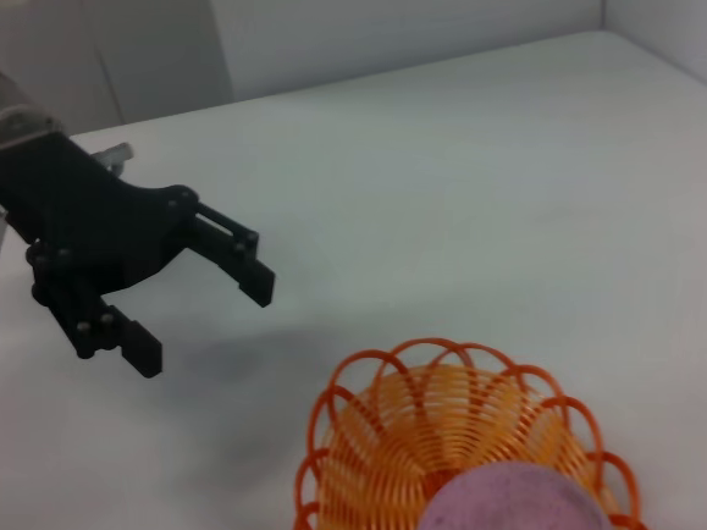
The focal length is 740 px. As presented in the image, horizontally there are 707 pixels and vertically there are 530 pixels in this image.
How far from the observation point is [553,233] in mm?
488

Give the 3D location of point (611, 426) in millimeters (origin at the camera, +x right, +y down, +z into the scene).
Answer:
(121, 76, 350)

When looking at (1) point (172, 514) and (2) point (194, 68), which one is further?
(2) point (194, 68)

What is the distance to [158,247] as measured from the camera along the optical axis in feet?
1.10

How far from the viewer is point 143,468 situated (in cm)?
36.7

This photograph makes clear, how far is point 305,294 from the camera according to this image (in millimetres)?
467

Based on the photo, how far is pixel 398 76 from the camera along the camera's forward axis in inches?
29.61

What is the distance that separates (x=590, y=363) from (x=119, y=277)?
23.8 centimetres

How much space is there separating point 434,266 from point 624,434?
168 millimetres

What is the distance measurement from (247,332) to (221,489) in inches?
4.47

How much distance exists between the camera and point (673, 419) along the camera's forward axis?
0.35 m

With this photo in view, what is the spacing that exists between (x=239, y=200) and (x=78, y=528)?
0.29 meters

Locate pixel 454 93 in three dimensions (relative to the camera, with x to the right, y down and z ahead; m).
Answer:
(0.096, -0.162, 0.699)

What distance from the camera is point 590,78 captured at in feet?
2.25

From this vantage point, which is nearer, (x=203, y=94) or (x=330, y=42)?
(x=330, y=42)

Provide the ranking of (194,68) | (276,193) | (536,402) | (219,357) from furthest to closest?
(194,68) > (276,193) > (219,357) > (536,402)

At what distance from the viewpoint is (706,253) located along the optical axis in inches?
17.71
